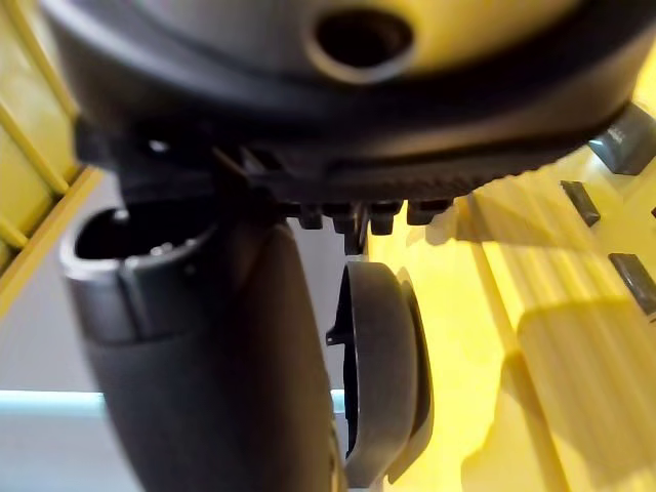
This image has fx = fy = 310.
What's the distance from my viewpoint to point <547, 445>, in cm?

Approximately 7.0cm

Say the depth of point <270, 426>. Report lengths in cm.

Approximately 6.3cm

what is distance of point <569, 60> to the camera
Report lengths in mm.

Approximately 46mm

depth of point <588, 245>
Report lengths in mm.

Approximately 84mm

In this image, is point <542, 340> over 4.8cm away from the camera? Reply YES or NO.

YES

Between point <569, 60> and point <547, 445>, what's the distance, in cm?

Approximately 7.7cm

